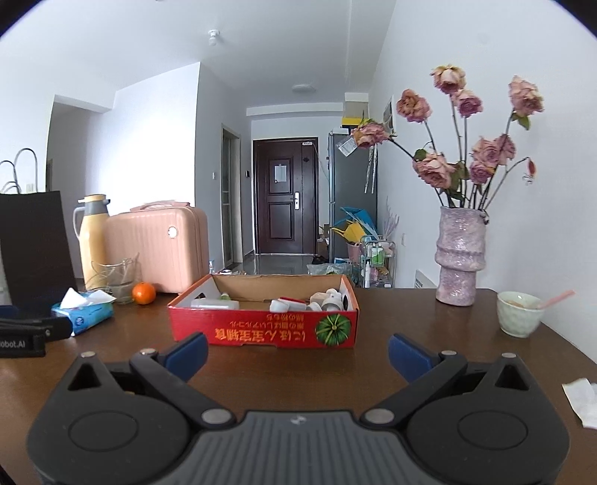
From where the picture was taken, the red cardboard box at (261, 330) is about 44.7 cm away.
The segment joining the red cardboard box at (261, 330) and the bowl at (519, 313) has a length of 48.3 cm.
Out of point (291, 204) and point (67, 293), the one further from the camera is point (291, 204).
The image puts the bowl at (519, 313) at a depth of 40.3 cm.
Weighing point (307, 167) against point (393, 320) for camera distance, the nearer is point (393, 320).
